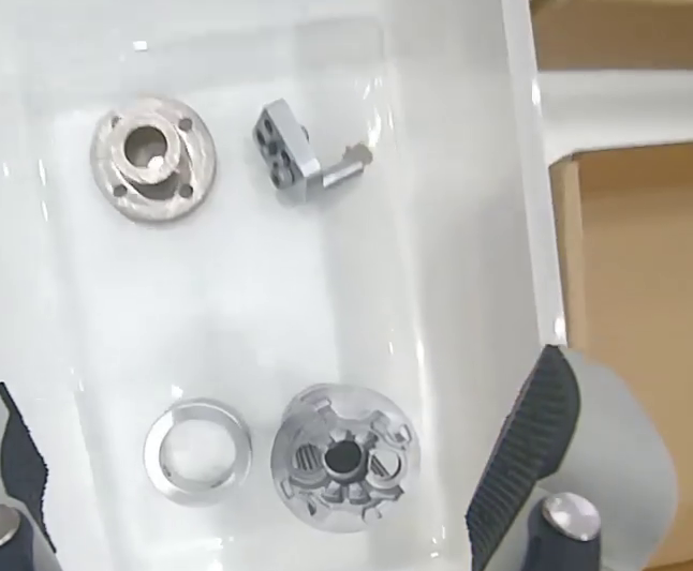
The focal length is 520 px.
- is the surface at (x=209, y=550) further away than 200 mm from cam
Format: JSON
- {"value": true}
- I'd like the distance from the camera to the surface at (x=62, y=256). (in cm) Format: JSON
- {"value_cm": 23.1}
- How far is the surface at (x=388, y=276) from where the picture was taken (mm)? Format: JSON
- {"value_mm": 258}
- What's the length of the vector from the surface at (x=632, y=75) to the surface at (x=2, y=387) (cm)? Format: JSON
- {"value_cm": 31.5}
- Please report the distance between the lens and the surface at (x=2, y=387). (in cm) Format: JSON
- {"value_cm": 9.8}
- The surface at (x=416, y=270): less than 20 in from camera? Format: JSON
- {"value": true}
